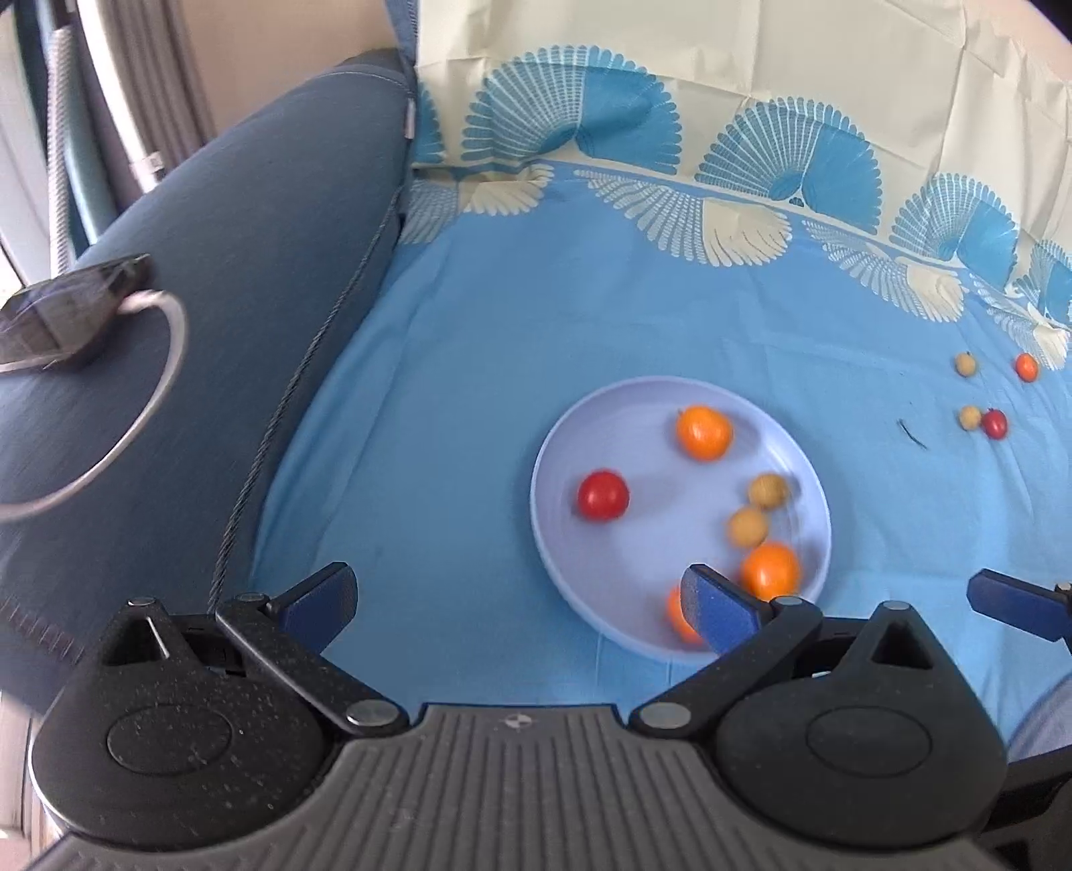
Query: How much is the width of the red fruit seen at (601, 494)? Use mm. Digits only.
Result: 31
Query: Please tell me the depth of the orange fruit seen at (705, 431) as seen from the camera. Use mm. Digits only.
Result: 308
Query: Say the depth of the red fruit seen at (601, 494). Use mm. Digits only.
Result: 286
